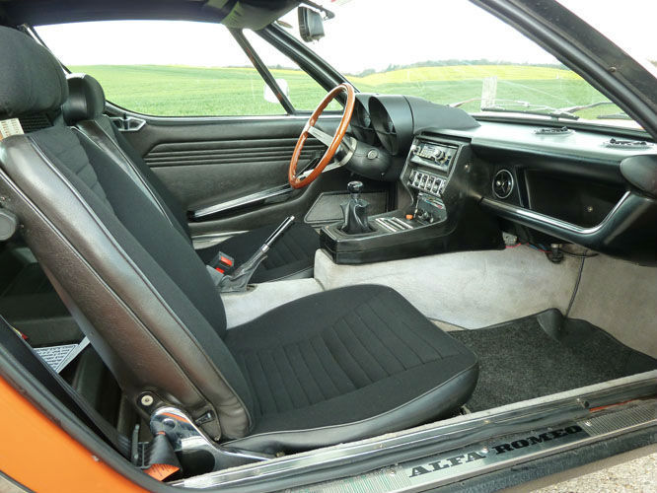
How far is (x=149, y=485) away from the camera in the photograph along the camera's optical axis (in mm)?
764

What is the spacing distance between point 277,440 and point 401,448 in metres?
0.24

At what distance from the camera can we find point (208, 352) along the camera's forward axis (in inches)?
31.3

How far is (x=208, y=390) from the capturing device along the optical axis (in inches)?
31.9

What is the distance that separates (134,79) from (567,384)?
3.99m

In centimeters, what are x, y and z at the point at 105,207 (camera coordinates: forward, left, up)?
(75, 35, 6)

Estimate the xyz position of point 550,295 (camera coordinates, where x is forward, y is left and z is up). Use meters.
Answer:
(1.93, -0.90, -0.20)

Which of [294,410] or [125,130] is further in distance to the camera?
[125,130]

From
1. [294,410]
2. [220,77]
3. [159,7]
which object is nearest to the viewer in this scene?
[294,410]

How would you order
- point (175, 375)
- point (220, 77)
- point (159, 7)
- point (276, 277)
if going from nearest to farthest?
point (175, 375) → point (276, 277) → point (159, 7) → point (220, 77)

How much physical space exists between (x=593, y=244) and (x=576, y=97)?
0.64 metres

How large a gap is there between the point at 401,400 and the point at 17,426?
68cm

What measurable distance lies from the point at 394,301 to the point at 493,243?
0.72 m

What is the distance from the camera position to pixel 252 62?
2598mm

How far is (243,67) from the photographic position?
267cm

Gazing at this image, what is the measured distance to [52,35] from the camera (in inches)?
94.0

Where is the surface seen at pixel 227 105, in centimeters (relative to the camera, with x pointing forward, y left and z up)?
(300, 64, 88)

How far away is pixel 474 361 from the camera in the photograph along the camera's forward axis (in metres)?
1.11

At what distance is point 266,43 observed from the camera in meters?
2.51

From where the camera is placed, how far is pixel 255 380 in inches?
45.4

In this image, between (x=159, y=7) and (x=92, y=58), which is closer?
(x=159, y=7)

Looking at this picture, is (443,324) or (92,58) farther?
(92,58)

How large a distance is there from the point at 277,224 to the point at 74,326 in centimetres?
146
